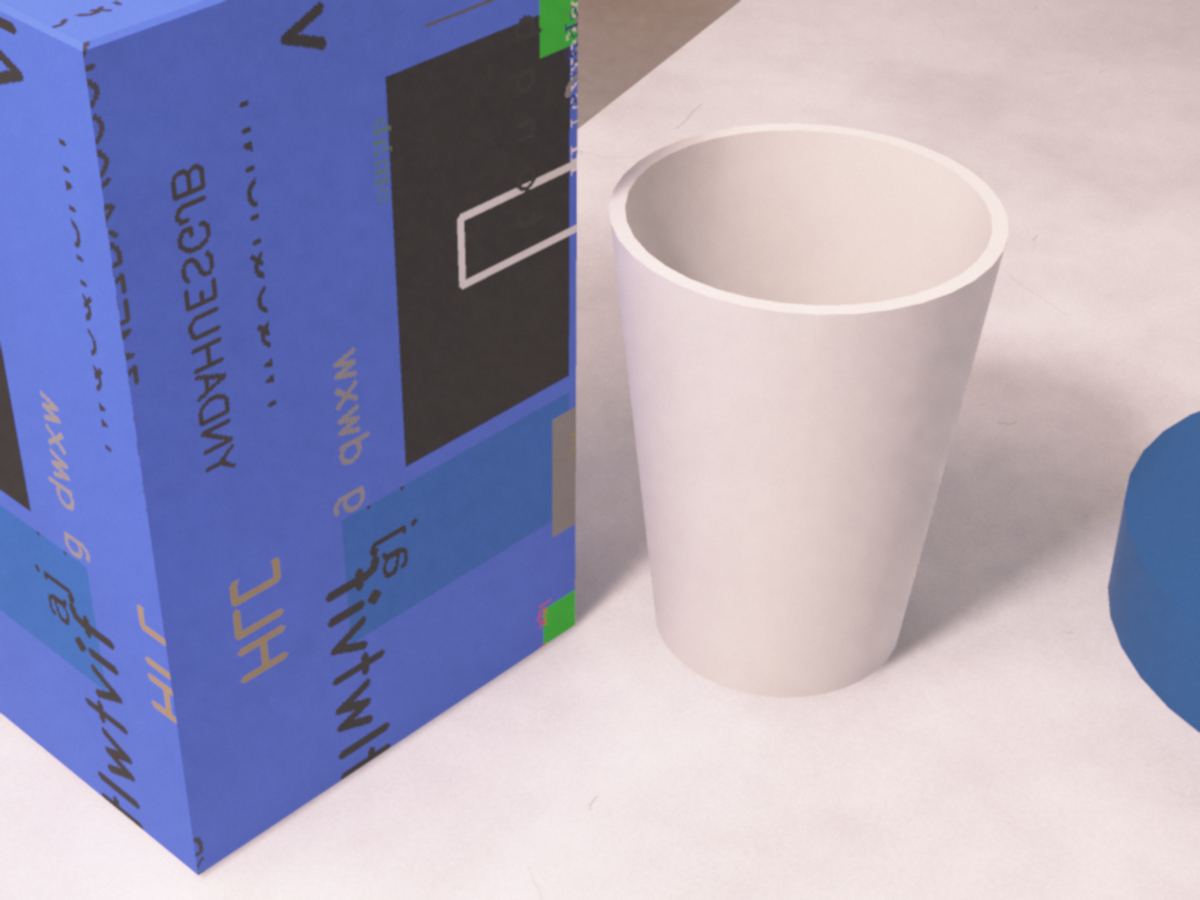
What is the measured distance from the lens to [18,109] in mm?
314

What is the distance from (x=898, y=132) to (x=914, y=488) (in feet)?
0.871

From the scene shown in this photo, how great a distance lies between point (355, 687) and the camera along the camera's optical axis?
400 millimetres

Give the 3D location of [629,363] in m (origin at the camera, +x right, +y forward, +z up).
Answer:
(0.006, 0.407, 0.017)

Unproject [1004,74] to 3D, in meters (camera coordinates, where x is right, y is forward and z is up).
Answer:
(0.132, 0.682, 0.122)

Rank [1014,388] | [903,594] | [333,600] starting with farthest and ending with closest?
[1014,388] > [903,594] > [333,600]

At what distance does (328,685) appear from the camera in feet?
1.292

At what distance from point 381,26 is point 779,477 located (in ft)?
0.377

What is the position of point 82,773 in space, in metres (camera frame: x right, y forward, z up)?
(-0.100, 0.407, -0.063)

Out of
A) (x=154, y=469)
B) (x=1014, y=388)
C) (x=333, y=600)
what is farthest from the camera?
(x=1014, y=388)

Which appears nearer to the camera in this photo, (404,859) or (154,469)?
(154,469)

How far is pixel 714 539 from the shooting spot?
0.408 metres

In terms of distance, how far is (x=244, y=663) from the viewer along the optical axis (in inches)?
14.70

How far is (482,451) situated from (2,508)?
0.089m

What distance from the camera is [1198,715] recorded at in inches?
16.63

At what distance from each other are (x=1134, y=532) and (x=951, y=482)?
63 millimetres

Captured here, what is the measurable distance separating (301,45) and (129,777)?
147 mm

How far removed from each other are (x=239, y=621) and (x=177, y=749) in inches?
1.01

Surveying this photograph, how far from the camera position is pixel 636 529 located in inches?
18.82

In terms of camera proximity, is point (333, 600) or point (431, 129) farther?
point (333, 600)

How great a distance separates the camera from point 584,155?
631 mm

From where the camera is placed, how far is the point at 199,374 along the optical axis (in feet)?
1.104

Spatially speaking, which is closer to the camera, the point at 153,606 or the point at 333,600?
the point at 153,606
